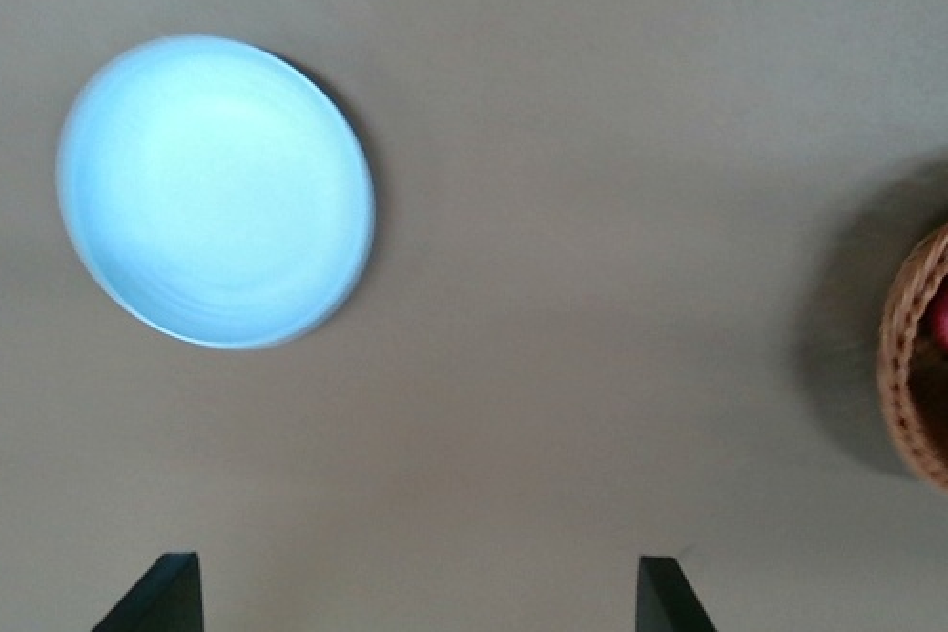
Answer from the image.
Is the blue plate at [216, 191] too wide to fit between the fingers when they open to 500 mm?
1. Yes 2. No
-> 2
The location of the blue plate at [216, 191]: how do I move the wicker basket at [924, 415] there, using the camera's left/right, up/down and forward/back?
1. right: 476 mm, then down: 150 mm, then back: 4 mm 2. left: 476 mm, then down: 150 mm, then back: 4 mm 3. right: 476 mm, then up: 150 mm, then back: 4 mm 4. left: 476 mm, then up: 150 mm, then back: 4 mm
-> 4
